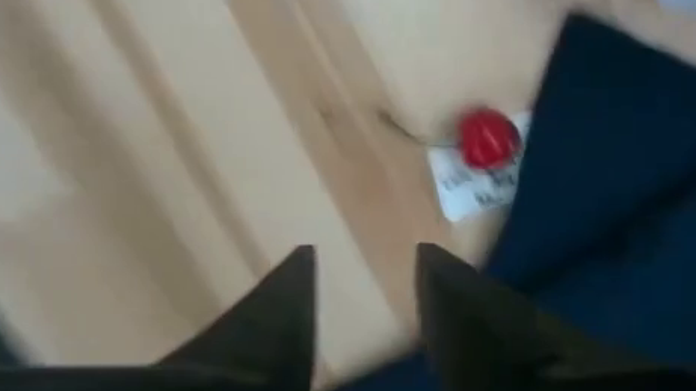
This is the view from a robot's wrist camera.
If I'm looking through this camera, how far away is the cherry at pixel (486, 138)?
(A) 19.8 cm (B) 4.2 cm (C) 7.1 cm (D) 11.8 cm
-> (A) 19.8 cm
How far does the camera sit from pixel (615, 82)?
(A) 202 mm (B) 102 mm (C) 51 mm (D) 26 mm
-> (A) 202 mm
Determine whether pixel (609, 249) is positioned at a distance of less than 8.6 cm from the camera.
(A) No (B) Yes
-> (A) No
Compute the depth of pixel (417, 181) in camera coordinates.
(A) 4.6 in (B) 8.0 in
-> (B) 8.0 in
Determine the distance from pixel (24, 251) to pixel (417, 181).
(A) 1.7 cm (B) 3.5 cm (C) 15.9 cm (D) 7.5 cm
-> (C) 15.9 cm
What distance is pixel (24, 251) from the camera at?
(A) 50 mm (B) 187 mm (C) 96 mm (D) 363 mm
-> (B) 187 mm
